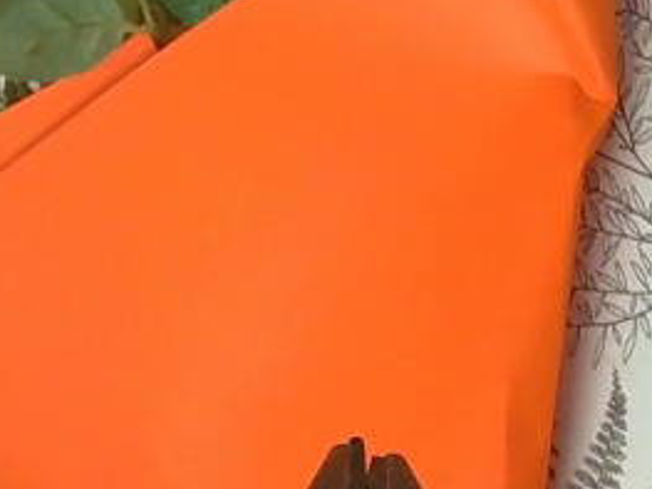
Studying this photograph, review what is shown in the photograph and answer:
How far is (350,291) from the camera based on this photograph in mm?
226

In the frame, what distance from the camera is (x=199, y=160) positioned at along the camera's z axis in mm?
242

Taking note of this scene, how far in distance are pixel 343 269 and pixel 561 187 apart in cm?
5.6

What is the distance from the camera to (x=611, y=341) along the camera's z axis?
0.656 feet

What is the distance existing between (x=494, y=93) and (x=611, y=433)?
7.5cm

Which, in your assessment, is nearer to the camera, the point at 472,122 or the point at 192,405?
the point at 472,122

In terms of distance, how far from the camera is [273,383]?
0.793 ft

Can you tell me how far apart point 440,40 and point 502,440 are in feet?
0.28

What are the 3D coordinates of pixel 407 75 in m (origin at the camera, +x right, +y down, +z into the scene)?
(0.017, -0.035, 0.208)

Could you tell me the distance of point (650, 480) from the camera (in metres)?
0.19

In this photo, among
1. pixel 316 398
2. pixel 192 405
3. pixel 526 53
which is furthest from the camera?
pixel 192 405

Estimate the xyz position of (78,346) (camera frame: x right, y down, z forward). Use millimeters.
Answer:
(-69, 29, 275)

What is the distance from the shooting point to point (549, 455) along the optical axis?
0.21 metres

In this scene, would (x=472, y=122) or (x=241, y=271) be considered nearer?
(x=472, y=122)

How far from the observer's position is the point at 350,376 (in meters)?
0.23

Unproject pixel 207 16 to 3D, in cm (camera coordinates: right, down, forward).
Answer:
(-2.7, -5.2, 23.2)

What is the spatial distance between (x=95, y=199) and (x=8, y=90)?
6.2cm

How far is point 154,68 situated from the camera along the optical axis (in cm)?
24.4

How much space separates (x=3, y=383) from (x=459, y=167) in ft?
0.53

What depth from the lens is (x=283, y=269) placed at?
23.5 cm

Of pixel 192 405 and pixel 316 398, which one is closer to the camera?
pixel 316 398

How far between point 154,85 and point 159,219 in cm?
3.3

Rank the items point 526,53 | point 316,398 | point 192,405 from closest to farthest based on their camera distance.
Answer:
1. point 526,53
2. point 316,398
3. point 192,405
